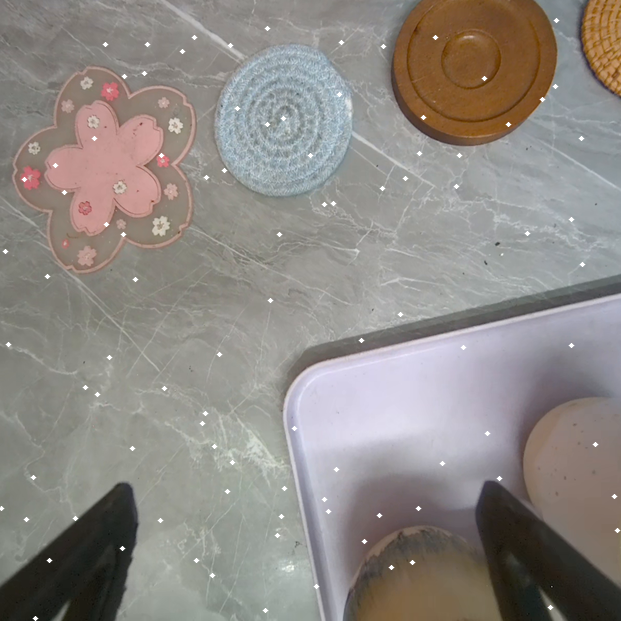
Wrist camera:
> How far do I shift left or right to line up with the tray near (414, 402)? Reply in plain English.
I need to move sideways to line up with the tray near (414, 402), and the move is 0.076 m right.
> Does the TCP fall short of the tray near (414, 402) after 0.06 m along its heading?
yep
